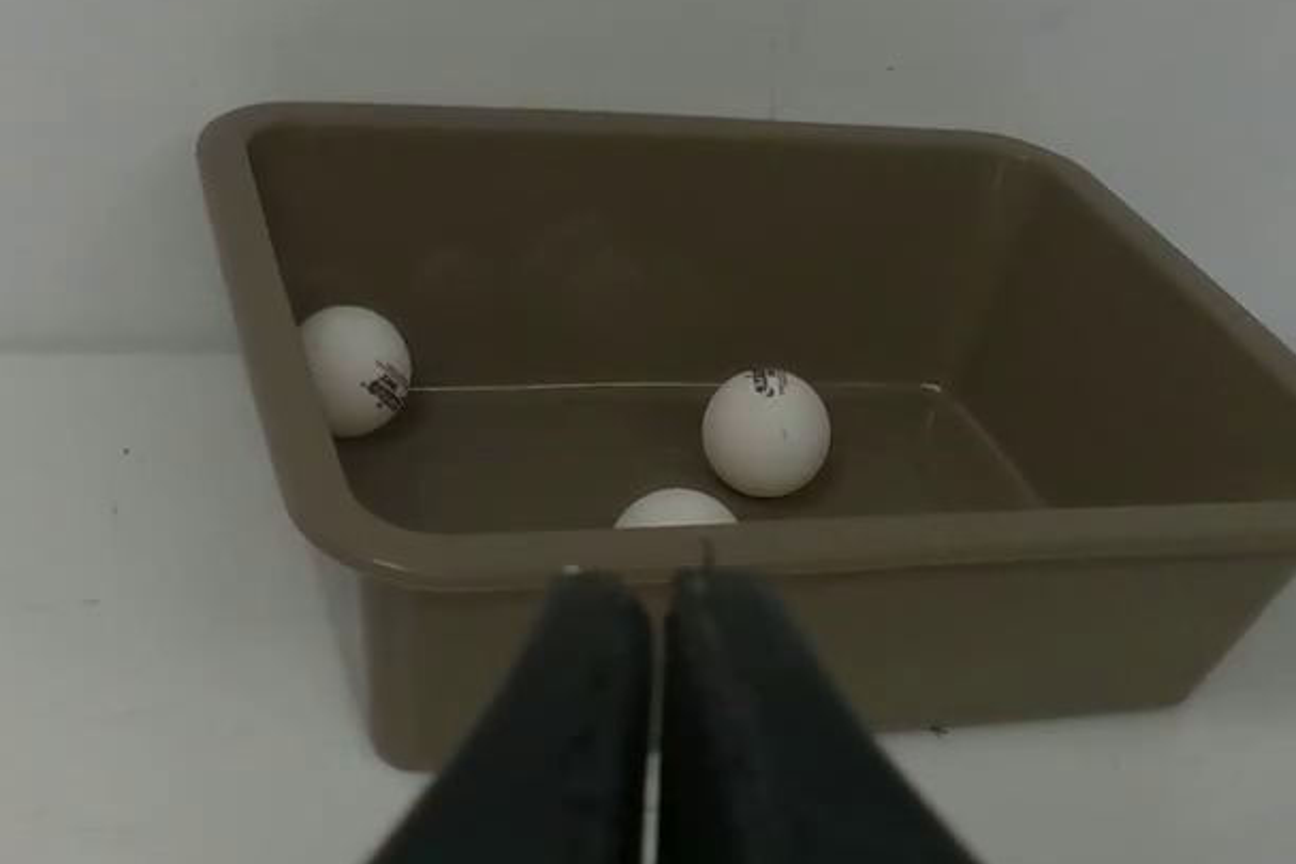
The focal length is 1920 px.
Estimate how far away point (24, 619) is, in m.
0.501
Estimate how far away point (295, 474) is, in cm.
41.9
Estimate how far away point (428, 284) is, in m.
0.596
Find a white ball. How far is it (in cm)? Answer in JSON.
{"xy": [769, 423], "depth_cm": 57.4}
